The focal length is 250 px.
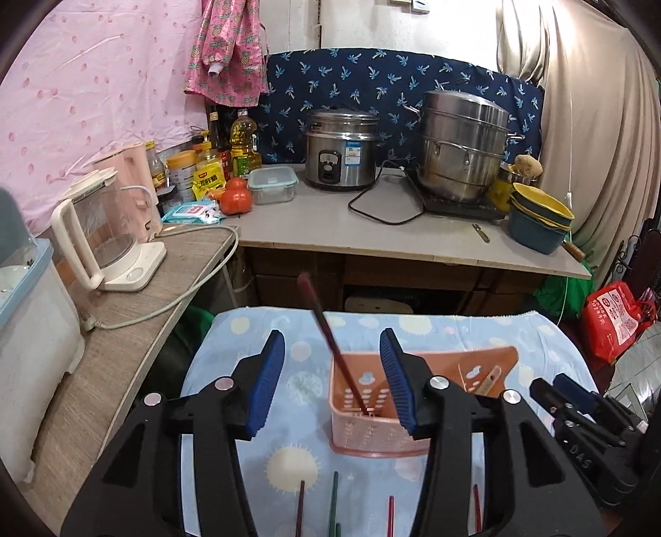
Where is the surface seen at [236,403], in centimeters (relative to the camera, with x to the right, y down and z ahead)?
(-3.0, 4.4, 7.0)

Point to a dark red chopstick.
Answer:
[331, 343]

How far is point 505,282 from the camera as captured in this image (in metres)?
0.692

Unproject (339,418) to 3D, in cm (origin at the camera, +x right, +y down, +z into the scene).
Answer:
(0.7, 11.7, 17.4)

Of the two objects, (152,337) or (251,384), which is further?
(152,337)

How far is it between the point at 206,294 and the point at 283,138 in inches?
29.37

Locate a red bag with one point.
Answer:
(616, 318)

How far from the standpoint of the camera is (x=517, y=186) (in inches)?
23.73

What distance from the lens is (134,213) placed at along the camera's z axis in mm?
448

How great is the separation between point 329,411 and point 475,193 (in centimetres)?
69.9

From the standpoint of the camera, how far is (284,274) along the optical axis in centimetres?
77.1

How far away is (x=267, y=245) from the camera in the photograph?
1.869 feet

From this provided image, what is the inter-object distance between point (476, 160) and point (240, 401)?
0.746 meters

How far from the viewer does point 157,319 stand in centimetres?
33.0

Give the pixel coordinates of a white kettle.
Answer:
(103, 236)

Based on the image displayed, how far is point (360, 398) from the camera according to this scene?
0.733ft

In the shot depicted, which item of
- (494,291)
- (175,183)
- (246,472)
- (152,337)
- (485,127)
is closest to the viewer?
(246,472)

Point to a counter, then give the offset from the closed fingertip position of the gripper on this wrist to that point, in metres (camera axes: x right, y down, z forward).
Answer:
(372, 223), offset (0.106, -0.149, 0.510)

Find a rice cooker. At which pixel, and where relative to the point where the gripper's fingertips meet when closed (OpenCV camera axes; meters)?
(343, 149), offset (0.038, -0.389, 0.570)

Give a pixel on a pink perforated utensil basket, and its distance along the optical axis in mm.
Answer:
(383, 438), 198 mm

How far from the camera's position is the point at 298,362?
34.6cm

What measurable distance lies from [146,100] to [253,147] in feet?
1.452

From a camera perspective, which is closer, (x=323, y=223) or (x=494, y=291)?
(x=323, y=223)
